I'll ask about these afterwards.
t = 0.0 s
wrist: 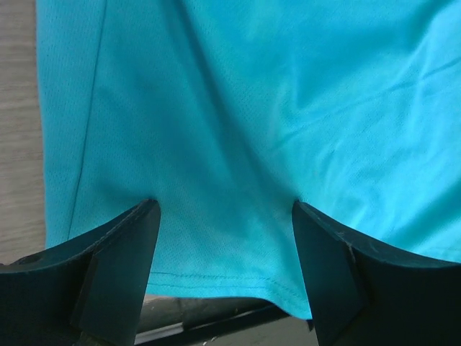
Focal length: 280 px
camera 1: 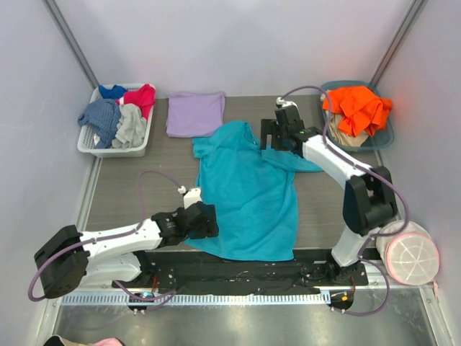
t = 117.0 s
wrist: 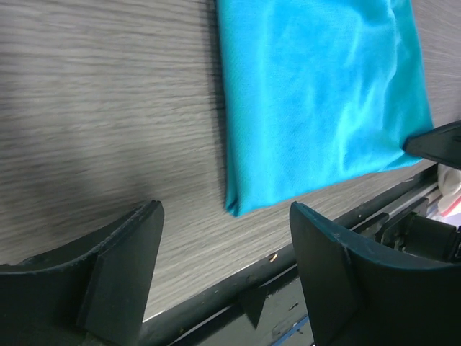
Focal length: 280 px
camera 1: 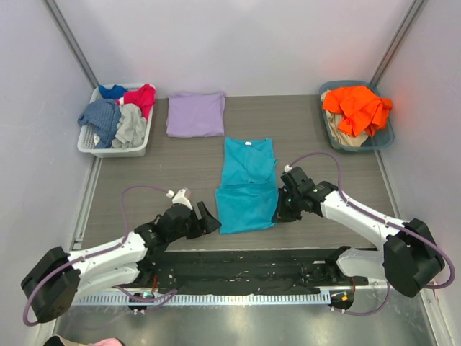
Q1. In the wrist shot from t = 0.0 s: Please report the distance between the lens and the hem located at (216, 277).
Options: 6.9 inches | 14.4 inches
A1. 6.9 inches

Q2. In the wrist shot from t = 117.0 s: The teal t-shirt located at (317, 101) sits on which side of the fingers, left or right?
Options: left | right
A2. right

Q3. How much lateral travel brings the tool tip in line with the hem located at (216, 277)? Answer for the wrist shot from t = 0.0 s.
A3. Left: 0.2 inches.

